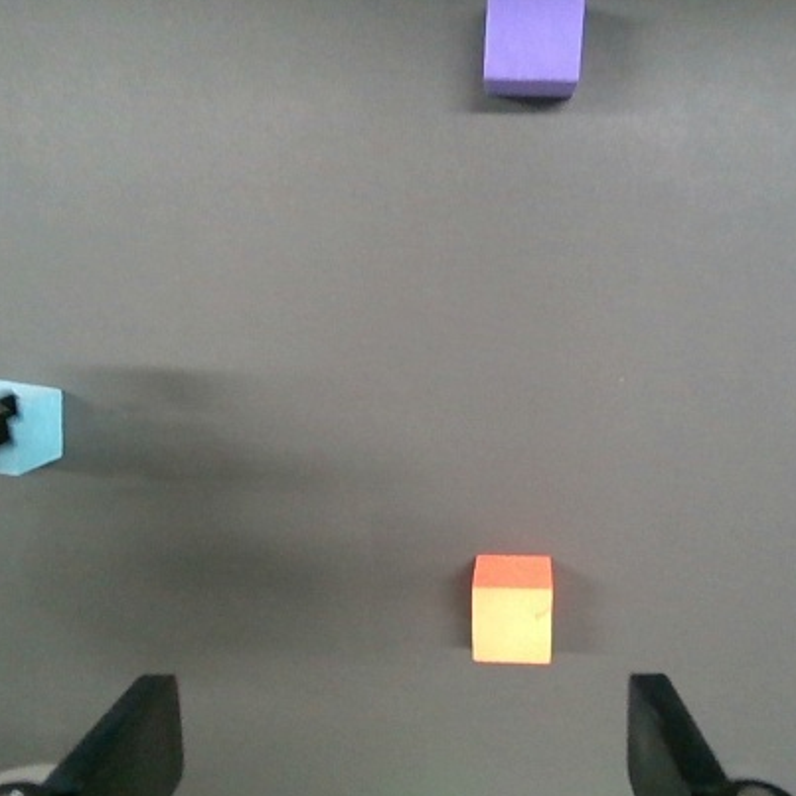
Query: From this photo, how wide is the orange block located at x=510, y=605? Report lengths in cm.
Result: 6.1
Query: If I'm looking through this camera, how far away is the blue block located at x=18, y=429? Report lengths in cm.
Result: 58.6
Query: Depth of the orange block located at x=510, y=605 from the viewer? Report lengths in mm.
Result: 574
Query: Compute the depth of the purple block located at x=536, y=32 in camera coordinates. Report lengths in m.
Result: 0.481
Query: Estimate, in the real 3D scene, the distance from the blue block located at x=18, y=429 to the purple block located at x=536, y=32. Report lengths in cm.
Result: 47.2
